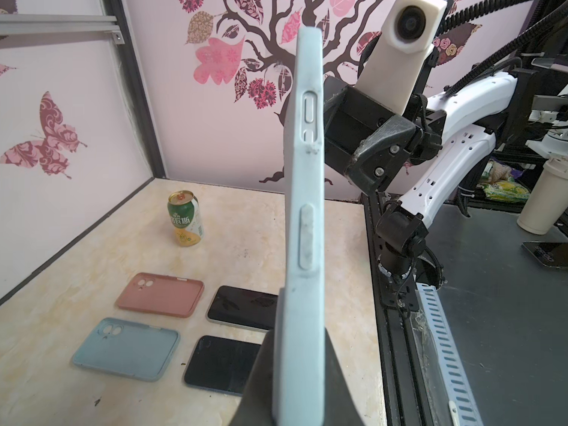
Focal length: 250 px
how far is the surface at (538, 232) from the surface at (201, 185) in real life
A: 100 cm B: 53 cm C: 189 cm
A
What's the front-to-back distance from the surface at (15, 320) to the surface at (47, 159), relative to the camera?
A: 7 cm B: 27 cm C: 13 cm
C
Which would the camera see as farther away: the surface at (449, 417) or the surface at (201, 185)?
A: the surface at (449, 417) B: the surface at (201, 185)
B
Distance of the surface at (316, 150) from the lens?
A: 8 cm B: 2 cm C: 4 cm D: 16 cm
A
How far does the surface at (538, 232) lie from the point of view of this shot?
A: 116 cm B: 67 cm C: 199 cm
B
Please tell me the depth of the surface at (170, 23) as seen from the camera.
A: 69 cm B: 197 cm C: 117 cm
A
